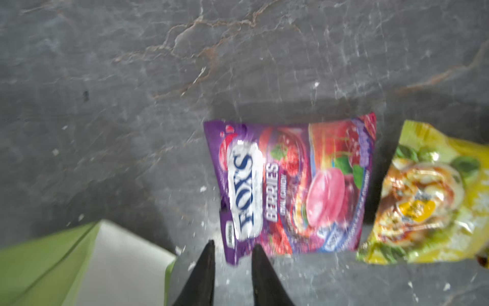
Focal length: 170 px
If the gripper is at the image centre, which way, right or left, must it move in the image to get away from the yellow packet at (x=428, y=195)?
Left.
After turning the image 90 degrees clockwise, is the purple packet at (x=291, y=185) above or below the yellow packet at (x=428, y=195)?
Above.
